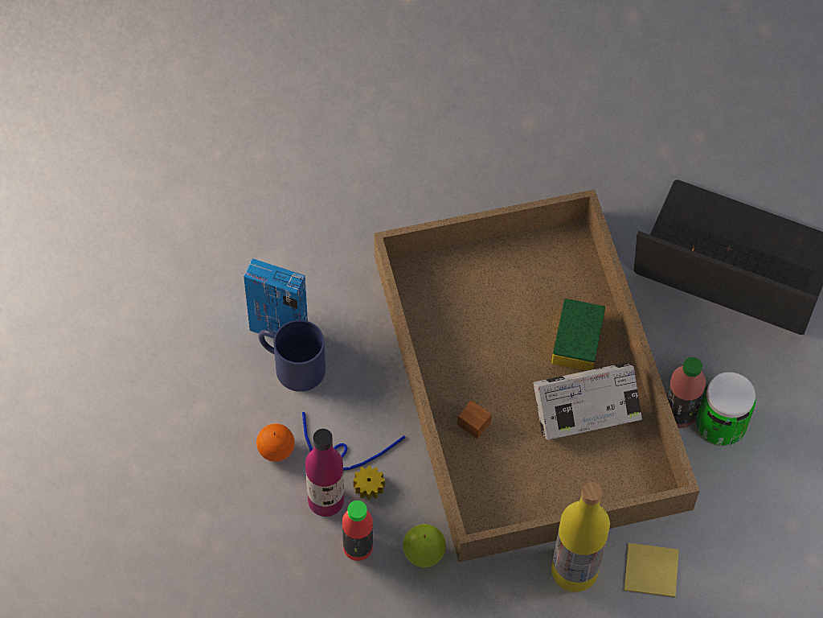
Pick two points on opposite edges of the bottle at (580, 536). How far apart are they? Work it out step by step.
Real span ≈ 7.2 cm
Endpoints: (559, 532), (605, 541)
Span in the image = √((605 - 559)² + (541 - 532)²) = 47 px
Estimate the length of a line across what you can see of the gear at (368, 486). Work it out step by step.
Real span ≈ 5.8 cm
Endpoints: (368, 465), (368, 499)
Span in the image = 499 - 465 = 34 px
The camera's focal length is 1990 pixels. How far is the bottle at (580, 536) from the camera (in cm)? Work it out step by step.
Distance from the camera = focal length × real span / span in the image = 1990 × 7.2 / 47 = 304.9 cm
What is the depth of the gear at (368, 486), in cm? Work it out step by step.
Distance from the camera = focal length × real span / span in the image = 1990 × 5.8 / 34 = 339.5 cm
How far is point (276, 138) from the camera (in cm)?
364.6
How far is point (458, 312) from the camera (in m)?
3.463
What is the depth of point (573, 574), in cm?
314.7
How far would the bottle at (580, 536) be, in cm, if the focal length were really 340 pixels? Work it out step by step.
Distance from the camera = focal length × real span / span in the image = 340 × 7.2 / 47 = 52.1 cm
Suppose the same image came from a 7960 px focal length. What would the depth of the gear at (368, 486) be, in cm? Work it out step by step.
Distance from the camera = focal length × real span / span in the image = 7960 × 5.8 / 34 = 1357.9 cm
